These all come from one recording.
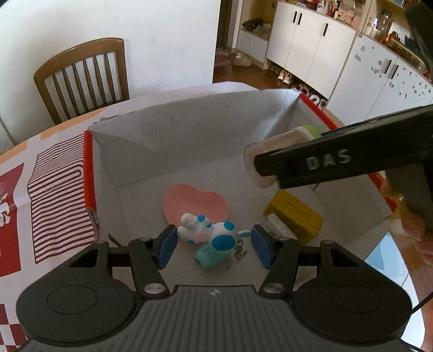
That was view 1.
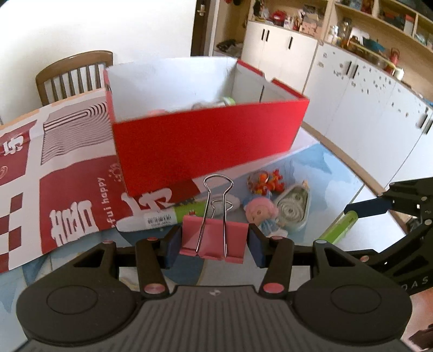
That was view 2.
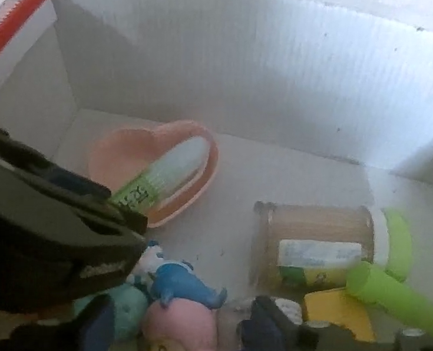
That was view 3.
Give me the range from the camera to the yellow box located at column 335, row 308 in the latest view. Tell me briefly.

Roughly 191 mm.

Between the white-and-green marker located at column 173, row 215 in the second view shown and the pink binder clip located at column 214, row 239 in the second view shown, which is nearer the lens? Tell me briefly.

That's the pink binder clip.

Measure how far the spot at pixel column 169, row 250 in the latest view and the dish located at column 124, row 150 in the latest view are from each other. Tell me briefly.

Estimated: 65 mm.

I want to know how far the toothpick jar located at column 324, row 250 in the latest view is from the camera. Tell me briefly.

I'd say 198 mm.

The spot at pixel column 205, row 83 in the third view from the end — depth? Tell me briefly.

Looks like 1183 mm.

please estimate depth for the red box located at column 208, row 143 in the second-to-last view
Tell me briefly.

Somewhere near 233 mm.

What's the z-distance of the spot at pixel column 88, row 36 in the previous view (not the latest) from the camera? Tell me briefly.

It's 707 mm away.

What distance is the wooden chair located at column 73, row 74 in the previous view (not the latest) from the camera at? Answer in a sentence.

The camera is 788 mm from the wooden chair located at column 73, row 74 in the previous view (not the latest).

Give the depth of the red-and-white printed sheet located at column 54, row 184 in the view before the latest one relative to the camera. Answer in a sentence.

The camera is 218 mm from the red-and-white printed sheet located at column 54, row 184 in the view before the latest one.

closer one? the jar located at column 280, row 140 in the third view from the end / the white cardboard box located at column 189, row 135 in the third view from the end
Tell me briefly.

Should be the jar.

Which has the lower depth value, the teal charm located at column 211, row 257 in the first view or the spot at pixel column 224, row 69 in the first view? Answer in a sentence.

The closer one is the teal charm located at column 211, row 257 in the first view.

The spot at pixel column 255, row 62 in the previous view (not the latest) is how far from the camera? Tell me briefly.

Around 2117 mm.

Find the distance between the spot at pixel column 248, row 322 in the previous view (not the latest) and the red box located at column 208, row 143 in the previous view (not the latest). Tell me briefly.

About 205 mm.

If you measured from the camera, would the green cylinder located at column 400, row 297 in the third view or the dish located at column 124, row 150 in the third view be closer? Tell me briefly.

The closer one is the green cylinder.

